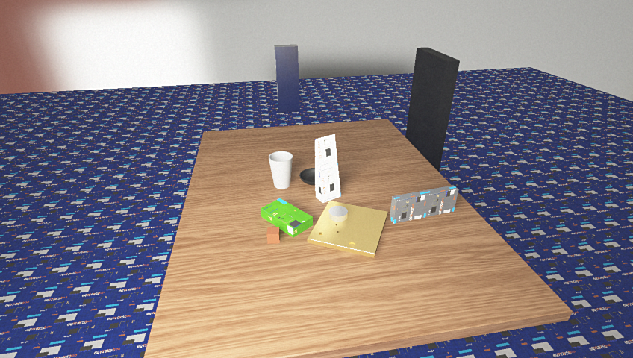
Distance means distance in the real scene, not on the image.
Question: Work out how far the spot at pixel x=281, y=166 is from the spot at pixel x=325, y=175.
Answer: 131 mm

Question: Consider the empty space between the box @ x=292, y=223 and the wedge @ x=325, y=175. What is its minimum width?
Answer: 94 mm

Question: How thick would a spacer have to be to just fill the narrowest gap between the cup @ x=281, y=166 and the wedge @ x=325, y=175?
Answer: 88 mm

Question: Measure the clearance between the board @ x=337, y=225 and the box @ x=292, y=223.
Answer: 10 mm

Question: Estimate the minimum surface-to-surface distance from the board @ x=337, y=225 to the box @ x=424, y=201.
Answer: 7 mm

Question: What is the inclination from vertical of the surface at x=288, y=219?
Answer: 89 degrees

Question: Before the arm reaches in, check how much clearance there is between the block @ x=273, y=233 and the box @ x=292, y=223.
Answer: 17 mm

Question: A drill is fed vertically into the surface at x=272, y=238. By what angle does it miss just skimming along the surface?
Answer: 1 degree

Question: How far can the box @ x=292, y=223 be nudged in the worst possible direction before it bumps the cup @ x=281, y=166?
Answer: 90 mm

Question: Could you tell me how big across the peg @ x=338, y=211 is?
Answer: 48 mm

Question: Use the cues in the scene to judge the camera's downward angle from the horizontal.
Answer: 30 degrees

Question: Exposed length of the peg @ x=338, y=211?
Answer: 16 mm

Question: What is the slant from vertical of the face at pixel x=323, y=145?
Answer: 12 degrees

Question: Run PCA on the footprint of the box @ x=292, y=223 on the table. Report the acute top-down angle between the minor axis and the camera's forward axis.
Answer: 44 degrees

